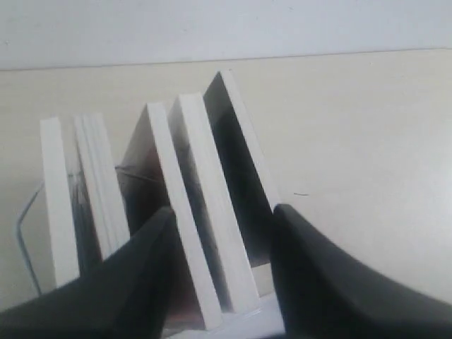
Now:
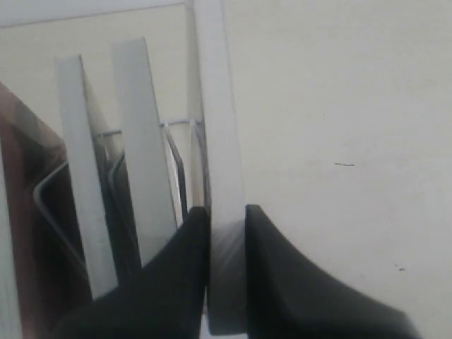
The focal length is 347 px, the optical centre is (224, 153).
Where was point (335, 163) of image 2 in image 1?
[295, 194]
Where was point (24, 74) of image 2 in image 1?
[27, 111]
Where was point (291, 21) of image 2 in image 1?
[255, 82]
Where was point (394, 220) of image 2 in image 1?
[341, 239]
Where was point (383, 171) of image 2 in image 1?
[330, 201]
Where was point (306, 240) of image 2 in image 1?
hidden
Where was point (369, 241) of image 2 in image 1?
hidden
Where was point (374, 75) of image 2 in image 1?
[318, 126]
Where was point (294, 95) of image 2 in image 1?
[261, 139]
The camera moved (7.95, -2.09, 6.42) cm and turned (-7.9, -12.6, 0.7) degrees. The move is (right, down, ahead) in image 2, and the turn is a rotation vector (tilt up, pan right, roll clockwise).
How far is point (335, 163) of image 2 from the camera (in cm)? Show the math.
Match in image 1: (295, 194)
Lens distortion: small
With the camera's turn undone = (295, 194) rotated by (7.9, 12.6, -0.7) degrees = (379, 146)
Shift in x = 379 - 335 = 44 px
Pixels from centre = 379 - 224 = 155 px
Depth = (focal length * move right - pixels from centre * move ahead) / shift = (347 * 7.95 - 155 * 6.42) / 44 = (2758.65 - 995.1) / 44 = 1763.55 / 44 = 40.1 cm
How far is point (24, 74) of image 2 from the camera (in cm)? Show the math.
Match in image 1: (27, 111)
Lens distortion: small
With the camera's turn undone = (27, 111) rotated by (7.9, 12.6, -0.7) degrees = (114, 69)
Shift in x = 114 - 24 = 90 px
Pixels from centre = 114 - 224 = -110 px
Depth = (focal length * move right - pixels from centre * move ahead) / shift = (347 * 7.95 - (-110) * 6.42) / 90 = (2758.65 - (-706.2)) / 90 = 3464.85 / 90 = 38.5 cm
